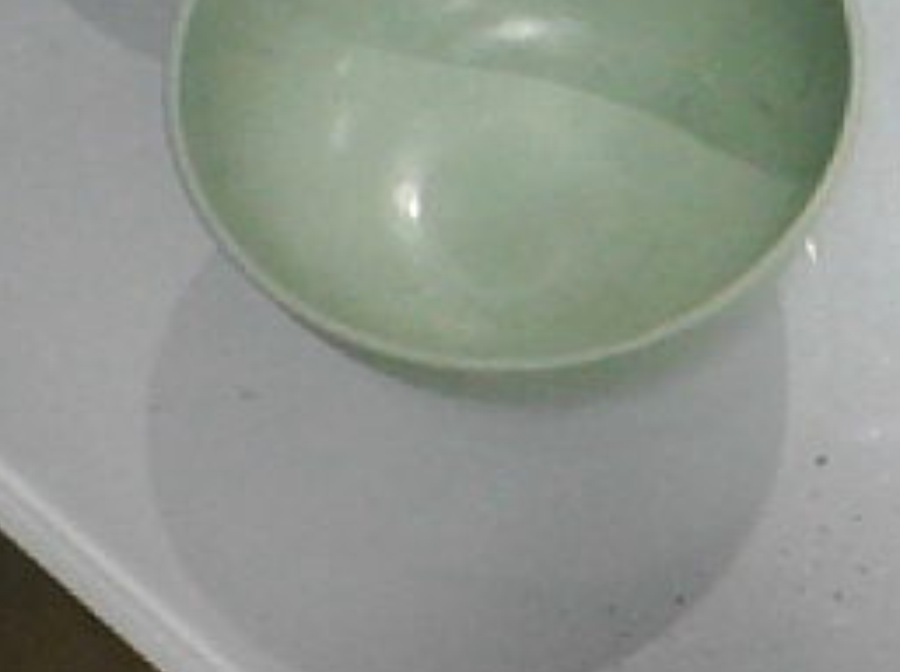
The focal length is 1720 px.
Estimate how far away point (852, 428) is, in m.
0.37
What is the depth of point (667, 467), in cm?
36.4
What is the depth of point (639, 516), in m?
0.36
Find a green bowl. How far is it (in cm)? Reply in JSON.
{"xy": [520, 64], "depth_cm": 39.8}
